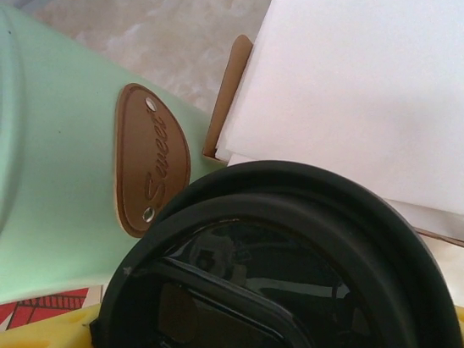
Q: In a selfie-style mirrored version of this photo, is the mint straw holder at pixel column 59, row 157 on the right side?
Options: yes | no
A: yes
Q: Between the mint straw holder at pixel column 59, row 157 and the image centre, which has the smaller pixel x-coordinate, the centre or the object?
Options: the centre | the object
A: the object
